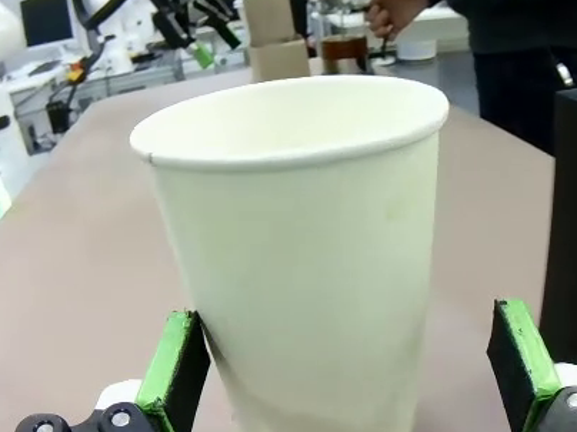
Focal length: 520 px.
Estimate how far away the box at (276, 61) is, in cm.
83.4
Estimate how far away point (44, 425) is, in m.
0.086
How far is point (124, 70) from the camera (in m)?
2.297
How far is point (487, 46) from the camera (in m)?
0.674
